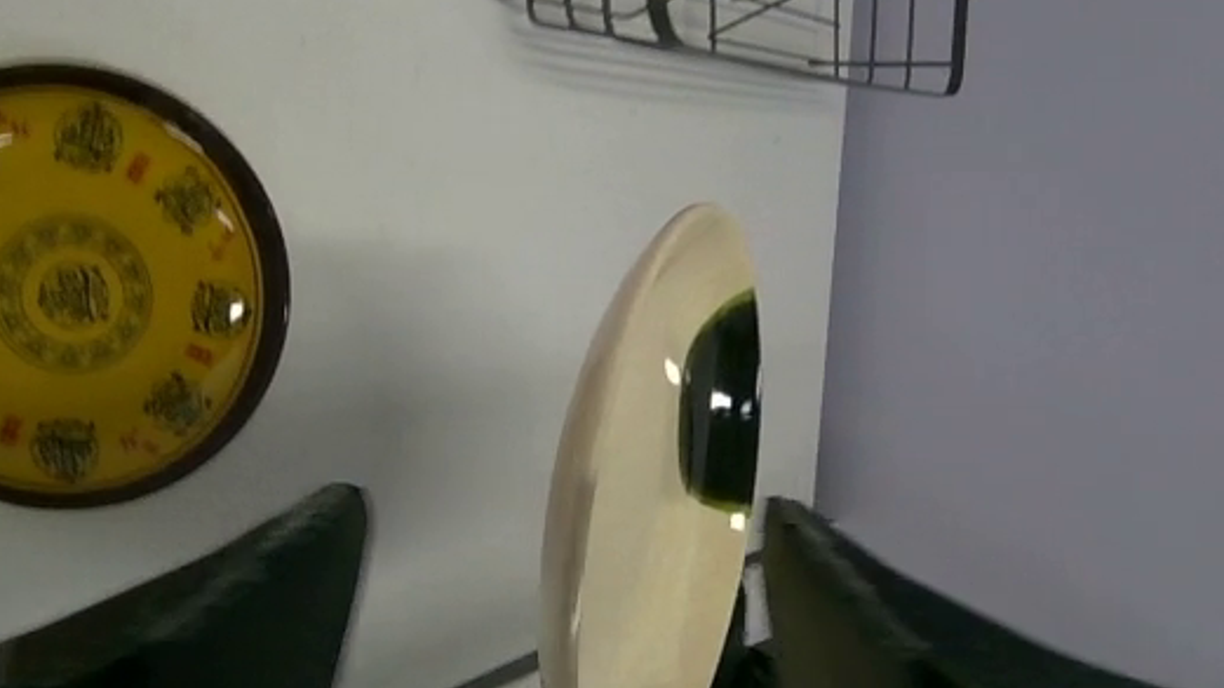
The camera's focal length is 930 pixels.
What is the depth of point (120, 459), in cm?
33.6
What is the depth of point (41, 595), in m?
0.33
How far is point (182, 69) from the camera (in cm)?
34.1
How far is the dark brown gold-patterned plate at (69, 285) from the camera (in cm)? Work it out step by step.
Physical size ≈ 14.7 cm
Edge pixels: (65, 66), (65, 506)
Apparent size = 506 − 66 = 440 px
Depth = focal length × physical size / apparent size = 930 × 14.7 / 440 = 31.1 cm
